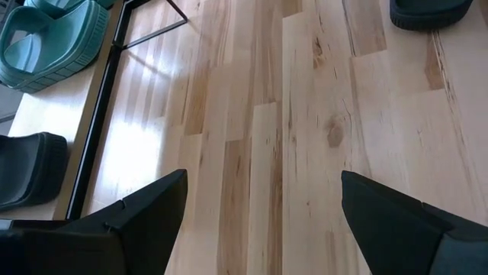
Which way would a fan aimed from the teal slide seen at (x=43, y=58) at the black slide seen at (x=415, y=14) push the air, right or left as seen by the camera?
right
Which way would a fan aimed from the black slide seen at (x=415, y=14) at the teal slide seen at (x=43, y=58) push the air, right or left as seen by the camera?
left
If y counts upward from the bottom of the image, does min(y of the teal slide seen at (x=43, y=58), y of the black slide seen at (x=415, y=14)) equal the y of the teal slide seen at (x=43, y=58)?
yes
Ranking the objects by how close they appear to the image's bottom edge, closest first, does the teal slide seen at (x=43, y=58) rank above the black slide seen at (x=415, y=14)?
yes
